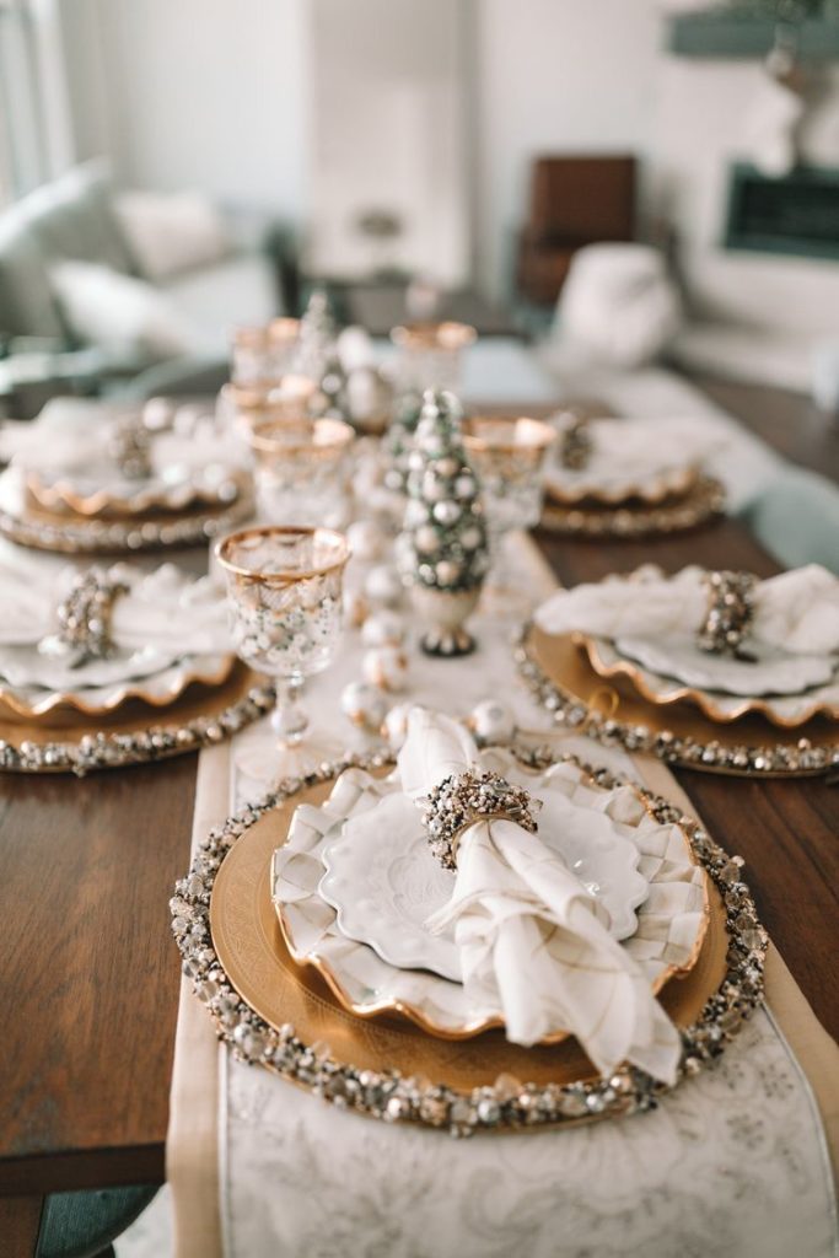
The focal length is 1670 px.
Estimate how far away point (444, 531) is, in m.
1.393
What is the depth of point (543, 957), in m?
0.937
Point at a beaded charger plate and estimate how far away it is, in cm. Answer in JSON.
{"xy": [417, 1058], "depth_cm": 93.9}
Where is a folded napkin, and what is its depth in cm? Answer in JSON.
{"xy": [536, 928], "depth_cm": 95.5}
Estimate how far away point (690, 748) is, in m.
1.248
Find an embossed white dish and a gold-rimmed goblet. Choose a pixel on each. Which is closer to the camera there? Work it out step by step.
Embossed white dish: pixel (446, 996), depth ≈ 95.5 cm
Gold-rimmed goblet: pixel (283, 622), depth ≈ 118.1 cm
Compare the depths: 95.5 < 118.1
Answer: embossed white dish
